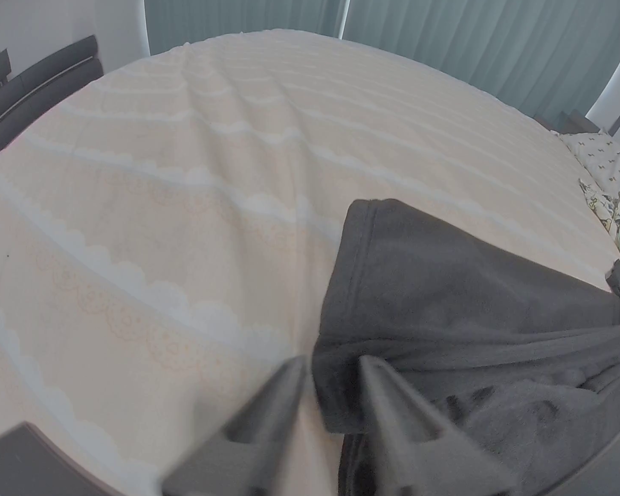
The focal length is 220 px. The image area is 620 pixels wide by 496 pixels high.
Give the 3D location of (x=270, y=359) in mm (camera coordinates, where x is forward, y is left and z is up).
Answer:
(88, 18, -47)

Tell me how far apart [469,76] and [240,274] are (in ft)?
5.613

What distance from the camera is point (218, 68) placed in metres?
0.297

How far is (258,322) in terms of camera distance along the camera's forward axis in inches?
3.80

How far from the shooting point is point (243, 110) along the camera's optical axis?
200 mm

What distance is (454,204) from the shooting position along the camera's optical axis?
0.536 feet

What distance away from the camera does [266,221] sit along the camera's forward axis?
12.8 centimetres

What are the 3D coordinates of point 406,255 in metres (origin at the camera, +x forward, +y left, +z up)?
(0.110, -0.051, -0.004)

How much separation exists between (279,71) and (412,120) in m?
0.233

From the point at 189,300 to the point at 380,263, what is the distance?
0.095 metres

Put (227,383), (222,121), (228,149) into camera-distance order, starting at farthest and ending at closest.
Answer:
(222,121), (228,149), (227,383)

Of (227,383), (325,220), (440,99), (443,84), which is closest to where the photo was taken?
(227,383)

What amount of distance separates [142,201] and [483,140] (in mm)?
452

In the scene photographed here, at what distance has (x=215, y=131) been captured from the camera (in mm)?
178

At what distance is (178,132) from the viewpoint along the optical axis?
17.3 centimetres

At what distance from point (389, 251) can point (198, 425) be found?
0.119 m

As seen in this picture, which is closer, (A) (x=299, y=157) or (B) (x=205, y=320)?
(B) (x=205, y=320)

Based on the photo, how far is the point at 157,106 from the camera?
20.8 cm

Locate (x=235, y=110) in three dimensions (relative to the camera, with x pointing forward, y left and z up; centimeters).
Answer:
(19.9, 7.8, 13.9)

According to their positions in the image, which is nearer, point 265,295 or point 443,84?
point 265,295

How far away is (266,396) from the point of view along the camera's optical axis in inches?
2.58

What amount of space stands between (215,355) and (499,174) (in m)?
0.345

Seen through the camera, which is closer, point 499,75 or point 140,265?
point 140,265
